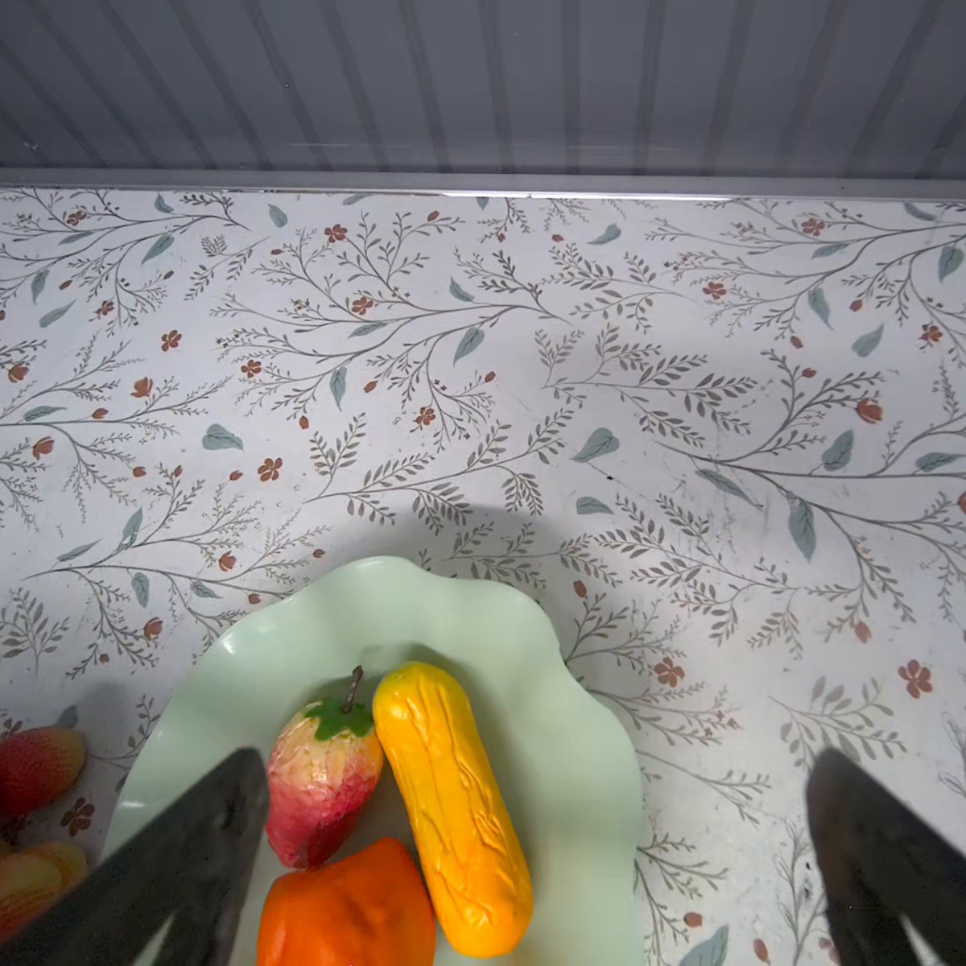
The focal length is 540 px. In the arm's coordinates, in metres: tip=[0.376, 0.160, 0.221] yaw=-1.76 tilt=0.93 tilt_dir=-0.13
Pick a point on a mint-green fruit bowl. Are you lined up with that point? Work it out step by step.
Mint-green fruit bowl: pixel (381, 615)
Spot straight below the gripper: (564, 764)
Offset right in the picture ≈ -0.090 m
Offset up in the picture ≈ 0.063 m
Picture right, in the arm's axes = (cos(yaw), sin(yaw)) = (cos(-1.76), sin(-1.76)) = (-0.188, -0.982)
Picture up, in the arm's axes = (-sin(yaw), cos(yaw)) = (0.982, -0.188)
Move = offset right · picture right + offset up · picture up = -0.090 · (-0.188, -0.982) + 0.063 · (0.982, -0.188) = (0.079, 0.077) m
New position = tip + move = (0.376, 0.160) + (0.079, 0.077) = (0.455, 0.237) m
Length of the move = √(0.079² + 0.077²) = 0.110 m
Lined up (within 0.02 m)? 0.110 ≥ 0.02, so no
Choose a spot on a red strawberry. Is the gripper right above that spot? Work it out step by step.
Red strawberry: pixel (38, 759)
Spot straight below the gripper: (564, 764)
Offset right in the picture ≈ -0.269 m
Offset up in the picture ≈ 0.002 m
Picture right, in the arm's axes = (cos(yaw), sin(yaw)) = (cos(-1.76), sin(-1.76)) = (-0.188, -0.982)
Picture up, in the arm's axes = (-sin(yaw), cos(yaw)) = (0.982, -0.188)
Move = offset right · picture right + offset up · picture up = -0.269 · (-0.188, -0.982) + 0.002 · (0.982, -0.188) = (0.053, 0.264) m
New position = tip + move = (0.376, 0.160) + (0.053, 0.264) = (0.429, 0.424) m
Length of the move = √(0.053² + 0.264²) = 0.269 m
Lined up (within 0.02 m)? 0.269 ≥ 0.02, so no
